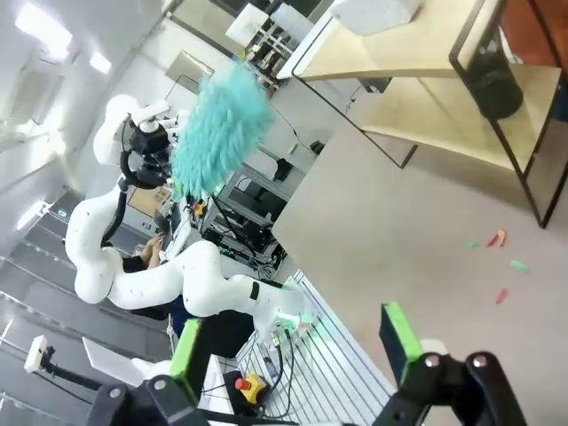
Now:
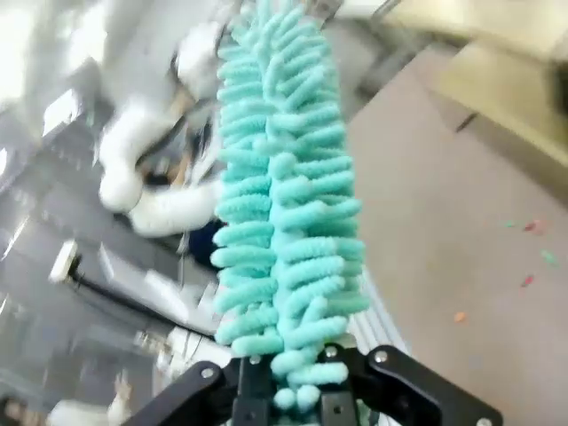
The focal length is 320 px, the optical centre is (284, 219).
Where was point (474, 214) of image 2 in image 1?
[434, 243]
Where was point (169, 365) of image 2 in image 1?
out of view
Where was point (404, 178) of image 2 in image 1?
[361, 224]
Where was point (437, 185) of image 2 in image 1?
[393, 224]
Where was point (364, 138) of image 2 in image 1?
[318, 192]
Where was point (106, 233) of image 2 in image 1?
[94, 324]
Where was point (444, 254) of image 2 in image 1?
[411, 290]
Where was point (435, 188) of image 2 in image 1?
[392, 227]
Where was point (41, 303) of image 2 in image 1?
[38, 398]
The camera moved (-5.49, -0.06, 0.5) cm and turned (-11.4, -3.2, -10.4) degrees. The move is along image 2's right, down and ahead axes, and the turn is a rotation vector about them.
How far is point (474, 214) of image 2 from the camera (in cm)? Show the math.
In image 1: (434, 243)
Lens distortion: too large to triangulate
Estimated depth ≈ 56.3 cm
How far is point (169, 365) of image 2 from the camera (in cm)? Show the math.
In image 1: out of view, so can't triangulate
Estimated depth ≈ 114.1 cm
